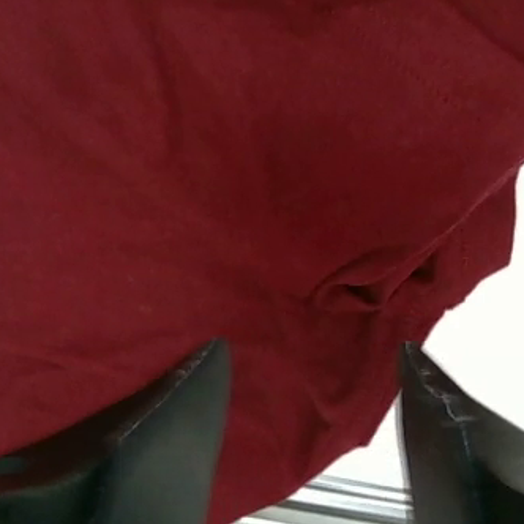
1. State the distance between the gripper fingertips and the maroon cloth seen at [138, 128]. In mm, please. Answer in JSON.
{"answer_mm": 100}
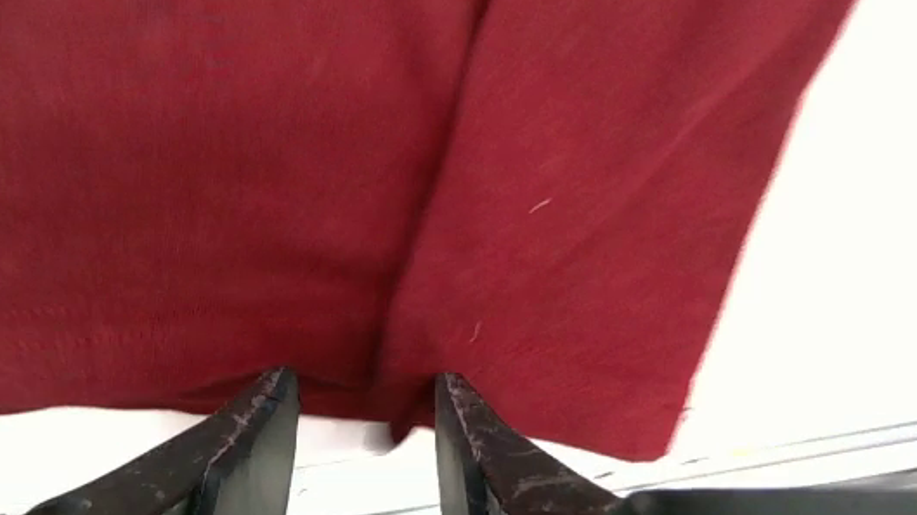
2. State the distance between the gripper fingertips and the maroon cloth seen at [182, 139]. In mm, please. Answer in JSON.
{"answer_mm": 65}
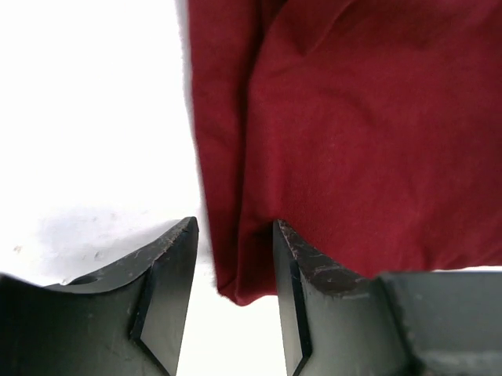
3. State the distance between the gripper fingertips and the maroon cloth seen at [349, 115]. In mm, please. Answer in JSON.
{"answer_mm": 78}
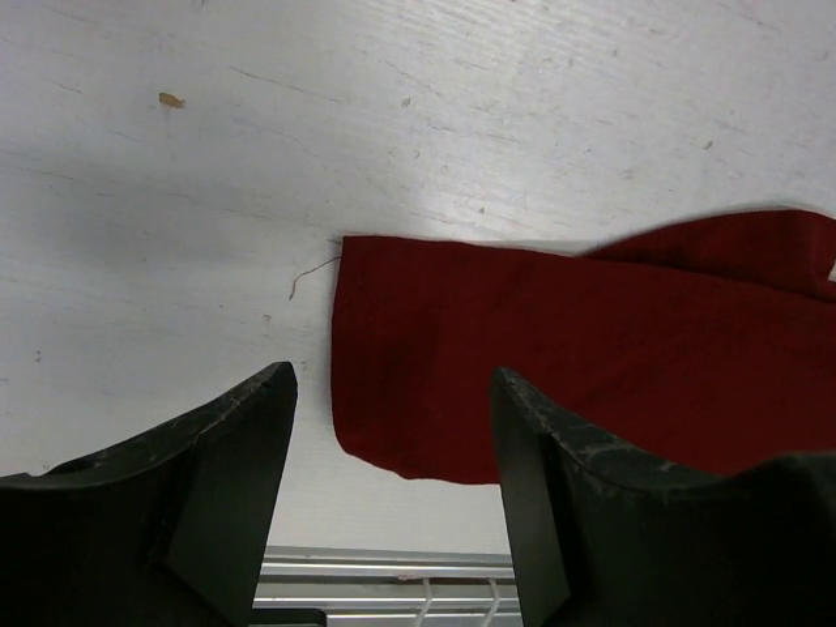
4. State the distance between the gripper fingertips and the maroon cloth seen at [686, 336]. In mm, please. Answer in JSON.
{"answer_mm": 151}
